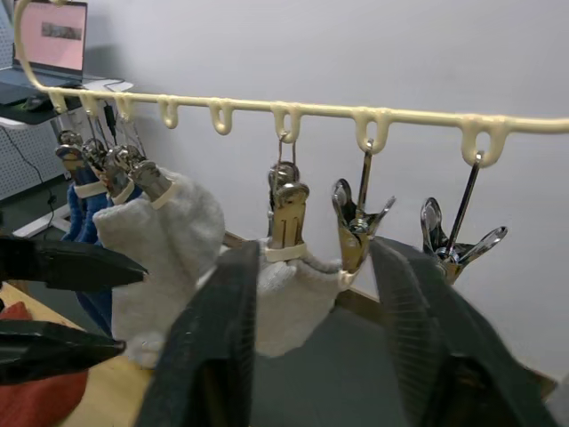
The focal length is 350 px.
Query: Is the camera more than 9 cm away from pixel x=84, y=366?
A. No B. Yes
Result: B
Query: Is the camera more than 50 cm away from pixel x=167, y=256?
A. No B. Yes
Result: A
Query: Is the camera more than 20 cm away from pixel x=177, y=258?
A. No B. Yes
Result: B
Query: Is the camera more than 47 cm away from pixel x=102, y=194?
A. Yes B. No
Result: B
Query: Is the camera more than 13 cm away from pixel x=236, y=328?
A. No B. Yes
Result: A
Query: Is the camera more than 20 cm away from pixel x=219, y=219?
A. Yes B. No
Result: A
